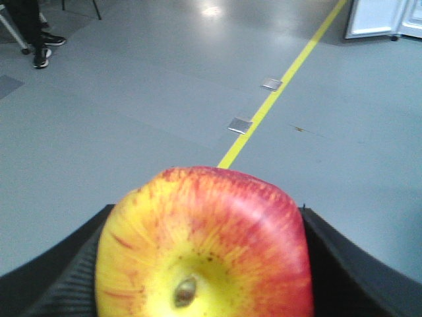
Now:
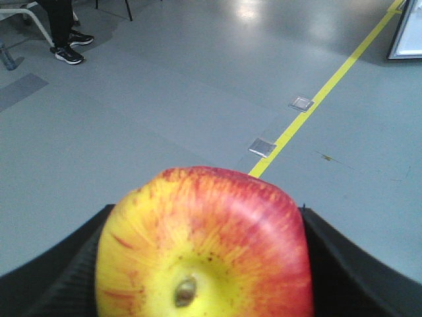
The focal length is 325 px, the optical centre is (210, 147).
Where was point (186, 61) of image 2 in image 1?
[159, 53]
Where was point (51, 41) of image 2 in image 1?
[22, 44]
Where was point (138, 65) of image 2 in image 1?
[112, 61]
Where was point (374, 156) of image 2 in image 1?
[340, 124]
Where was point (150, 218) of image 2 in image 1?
moved
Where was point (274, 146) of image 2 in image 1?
[251, 123]
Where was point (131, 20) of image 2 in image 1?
[100, 19]
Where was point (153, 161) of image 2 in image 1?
[138, 146]
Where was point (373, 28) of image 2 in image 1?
[329, 13]
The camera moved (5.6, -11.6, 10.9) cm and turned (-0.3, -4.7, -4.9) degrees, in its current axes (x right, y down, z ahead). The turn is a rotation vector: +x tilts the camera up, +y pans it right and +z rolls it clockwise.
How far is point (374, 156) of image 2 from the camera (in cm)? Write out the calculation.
Same point in image 1: (340, 124)
Lens distortion: small
With the camera's turn undone = (340, 124) rotated by (0.3, 4.7, 4.9) degrees = (374, 134)
Parallax in y = 134 - 156 = -22 px
Pixels from centre = 134 - 147 = -13 px
Depth = (focal length · move down - pixels from centre · move ahead) / parallax = (325 · (-11.6) - (-13) · 10.9) / (-22) = (-3770 - (-141.7)) / (-22) = -3628.3 / (-22) = 164.9 cm
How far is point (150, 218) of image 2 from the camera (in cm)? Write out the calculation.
Same point in image 1: it moved, so can't triangulate
Depth by eye ≈ 9.2 cm
